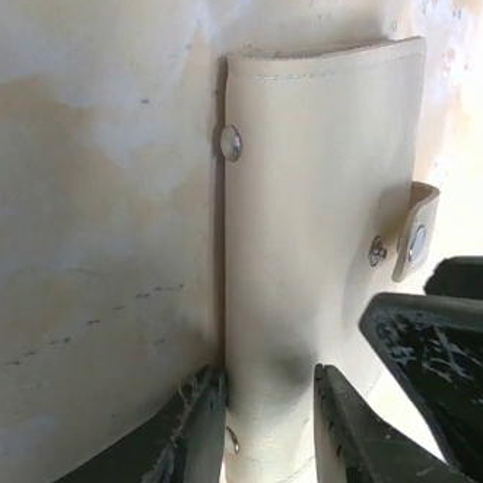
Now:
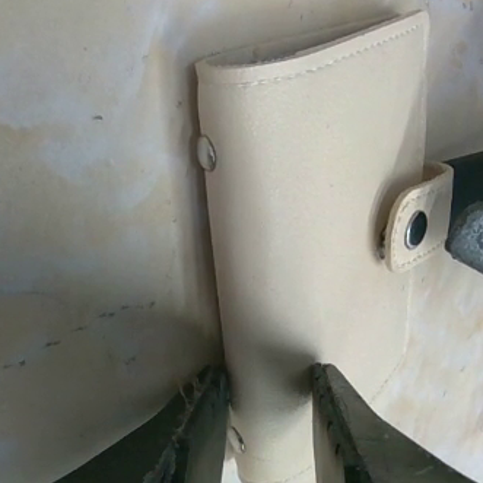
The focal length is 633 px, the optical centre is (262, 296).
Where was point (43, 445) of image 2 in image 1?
[80, 423]
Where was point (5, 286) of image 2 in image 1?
[56, 263]
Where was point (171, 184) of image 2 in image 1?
[204, 170]
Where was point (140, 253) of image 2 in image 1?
[174, 236]
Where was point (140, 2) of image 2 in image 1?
out of view
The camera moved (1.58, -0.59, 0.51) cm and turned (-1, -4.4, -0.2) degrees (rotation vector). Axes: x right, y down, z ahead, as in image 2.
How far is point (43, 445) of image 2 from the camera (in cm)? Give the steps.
Match in image 1: (80, 423)
Lens distortion: small
Without the rotation = (80, 423) rotated by (1, 4.4, 0.2) degrees = (132, 409)
Disparity in x = 132 − 43 = 89 px
Pixels from centre = 132 − 262 = -130 px
Depth = (focal length × move right − pixels from centre × move ahead) / disparity = (633 × 1.58 − (-130) × 0.51) / 89 = (1000.14 − (-66.3)) / 89 = 1066.44 / 89 = 12.0 cm
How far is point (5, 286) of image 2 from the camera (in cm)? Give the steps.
Match in image 1: (56, 263)
Lens distortion: small
Without the rotation = (56, 263) rotated by (1, 4.4, 0.2) degrees = (108, 252)
Disparity in x = 108 − 5 = 103 px
Pixels from centre = 108 − 262 = -154 px
Depth = (focal length × move right − pixels from centre × move ahead) / disparity = (633 × 1.58 − (-154) × 0.51) / 103 = (1000.14 − (-78.54)) / 103 = 1078.68 / 103 = 10.5 cm
